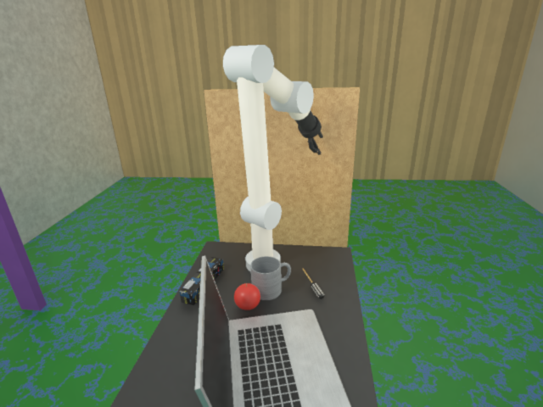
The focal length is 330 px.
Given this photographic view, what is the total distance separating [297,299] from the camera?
3.126 ft

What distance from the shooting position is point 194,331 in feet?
2.79

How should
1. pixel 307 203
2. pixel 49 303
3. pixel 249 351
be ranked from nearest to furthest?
pixel 249 351 < pixel 307 203 < pixel 49 303

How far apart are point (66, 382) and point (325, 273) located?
1.62 meters

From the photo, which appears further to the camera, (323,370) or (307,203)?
(307,203)

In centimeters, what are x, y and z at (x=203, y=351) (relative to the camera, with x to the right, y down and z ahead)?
(-11.1, 24.1, 53.8)

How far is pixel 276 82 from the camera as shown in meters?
0.88

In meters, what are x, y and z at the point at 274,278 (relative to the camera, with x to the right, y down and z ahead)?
(0.008, 0.211, 0.931)

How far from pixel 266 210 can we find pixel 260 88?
1.116 ft

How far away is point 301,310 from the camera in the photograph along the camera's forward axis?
0.90 m

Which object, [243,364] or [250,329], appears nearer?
[243,364]

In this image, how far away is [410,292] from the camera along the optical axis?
2.34 metres

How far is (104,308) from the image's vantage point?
228.3 cm

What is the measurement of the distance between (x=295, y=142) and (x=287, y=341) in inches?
28.73

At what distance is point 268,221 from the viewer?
39.08 inches

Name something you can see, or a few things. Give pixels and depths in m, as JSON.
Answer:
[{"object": "laptop", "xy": [262, 358], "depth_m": 0.758}, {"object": "box", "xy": [193, 285], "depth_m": 0.960}, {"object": "mug", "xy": [268, 281], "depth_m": 0.926}]

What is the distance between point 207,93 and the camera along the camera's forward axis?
4.012 feet

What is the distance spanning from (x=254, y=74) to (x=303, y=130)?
1.094ft
